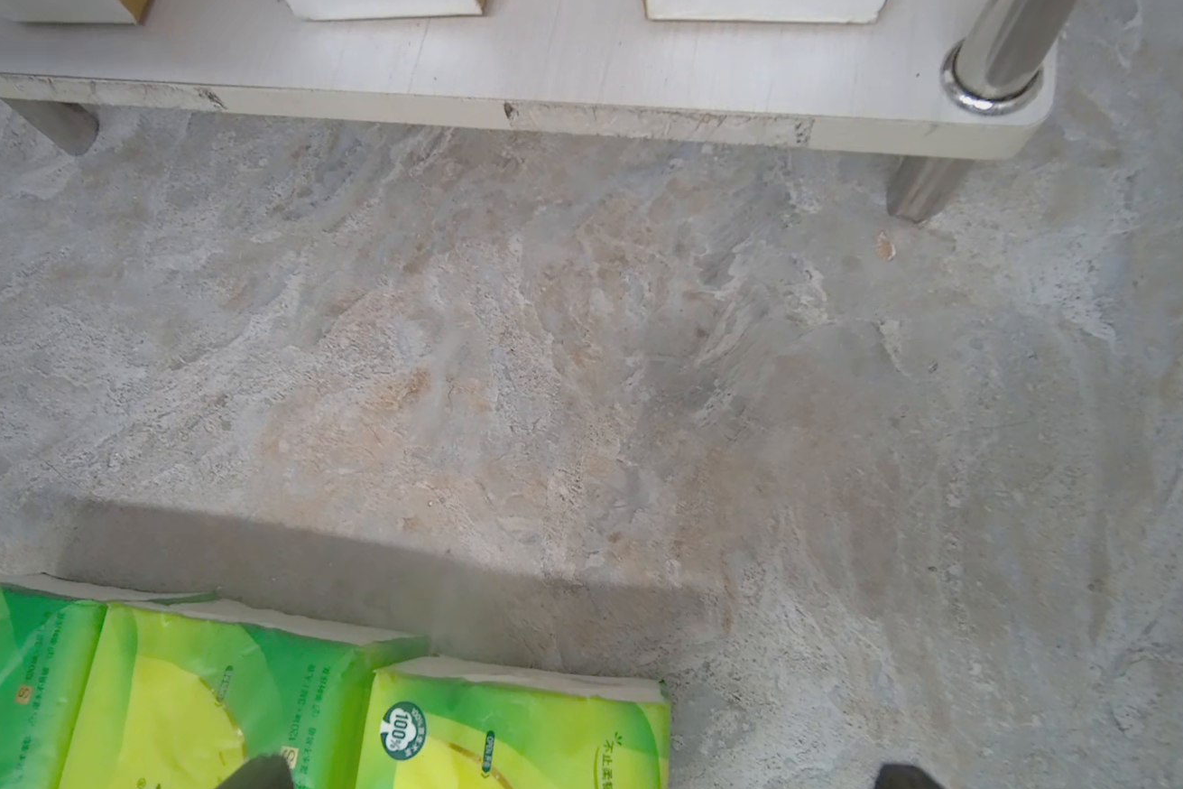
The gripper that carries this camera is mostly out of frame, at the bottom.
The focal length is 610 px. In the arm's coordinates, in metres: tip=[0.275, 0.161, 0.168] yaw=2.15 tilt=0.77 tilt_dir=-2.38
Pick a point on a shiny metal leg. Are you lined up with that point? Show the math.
Shiny metal leg: at (926, 177)
Going straight down, the gripper lands at: (634, 714)
Error right in the image ~ 0.119 m
Error up in the image ~ 0.190 m
Image right, in the arm's axes = (cos(yaw), sin(yaw)) = (cos(2.15), sin(2.15)) = (-0.547, 0.837)
Image up, in the arm's axes = (-sin(yaw), cos(yaw)) = (-0.837, -0.547)
Move = error right * image right + error up * image up = 0.119 * (-0.547, 0.837) + 0.190 * (-0.837, -0.547) = (-0.224, -0.004) m
New position = tip + move = (0.275, 0.161) + (-0.224, -0.004) = (0.051, 0.157) m
Distance to move = sqrt((-0.224)**2 + (-0.004)**2) = 0.224 m
Lined up (within 0.02 m)? 0.224 >= 0.02, so no
